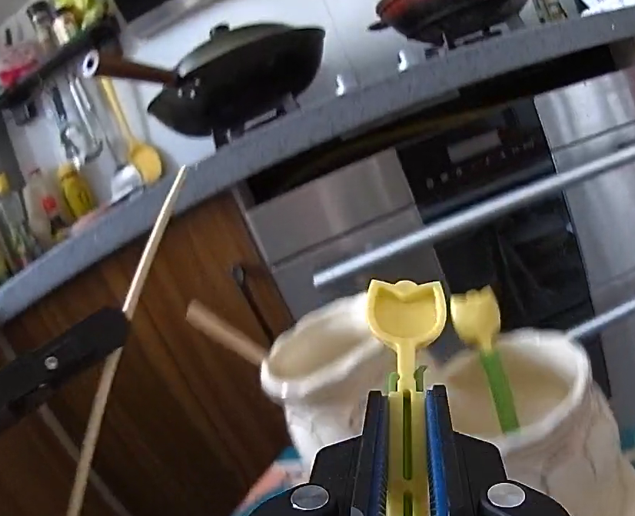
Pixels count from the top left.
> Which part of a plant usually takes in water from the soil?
The roots
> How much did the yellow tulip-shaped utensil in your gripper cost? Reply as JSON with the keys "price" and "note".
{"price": null, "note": "The photo can't show what it cost."}
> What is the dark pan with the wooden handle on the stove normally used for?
Cooking or frying food
> Relative to the cream ceramic two-compartment utensil holder @ [547, 436], how far back does point [487, 62] sit, in cm? Reply in plain English.
34.6 centimetres more distance.
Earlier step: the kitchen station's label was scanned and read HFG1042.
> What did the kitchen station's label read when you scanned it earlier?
The kitchen station's label read HFG1042.
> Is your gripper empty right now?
No, it's holding something.
